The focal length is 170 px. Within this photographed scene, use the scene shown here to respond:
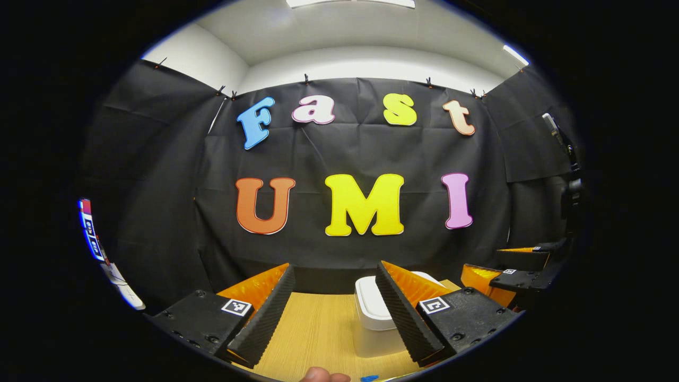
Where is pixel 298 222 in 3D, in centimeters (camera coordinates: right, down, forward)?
(-15.8, 13.5, 67.6)

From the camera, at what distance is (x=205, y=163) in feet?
2.272

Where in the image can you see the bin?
(371, 315)

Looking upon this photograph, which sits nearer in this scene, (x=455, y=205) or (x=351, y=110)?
(x=455, y=205)

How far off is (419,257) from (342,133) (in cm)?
73.4

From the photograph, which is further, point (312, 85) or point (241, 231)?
point (312, 85)

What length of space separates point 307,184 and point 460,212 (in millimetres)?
699

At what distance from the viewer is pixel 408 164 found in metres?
0.720

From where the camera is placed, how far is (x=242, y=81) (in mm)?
927

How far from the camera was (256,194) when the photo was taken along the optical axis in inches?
28.18

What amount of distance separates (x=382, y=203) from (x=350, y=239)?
0.693 feet

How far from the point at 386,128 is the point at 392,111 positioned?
6.29 inches

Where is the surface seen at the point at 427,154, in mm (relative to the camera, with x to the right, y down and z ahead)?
(435, -216, 714)

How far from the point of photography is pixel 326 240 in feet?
2.159

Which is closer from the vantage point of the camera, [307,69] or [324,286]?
[324,286]

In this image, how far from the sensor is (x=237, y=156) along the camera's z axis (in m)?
0.776

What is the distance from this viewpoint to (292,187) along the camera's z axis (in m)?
0.711

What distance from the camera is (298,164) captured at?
74.5cm
